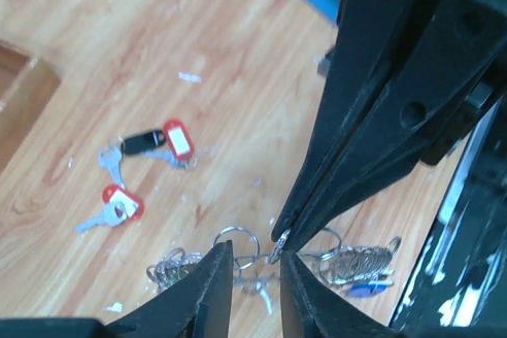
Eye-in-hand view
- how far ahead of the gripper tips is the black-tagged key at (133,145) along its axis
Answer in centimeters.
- 23.0 centimeters.
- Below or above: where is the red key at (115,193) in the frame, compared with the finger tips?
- Above.
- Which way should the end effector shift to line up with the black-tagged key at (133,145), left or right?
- Left.
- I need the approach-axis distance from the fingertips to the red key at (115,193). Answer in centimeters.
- 18.4 centimeters.
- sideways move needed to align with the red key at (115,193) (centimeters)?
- Left by 14.3 centimeters.
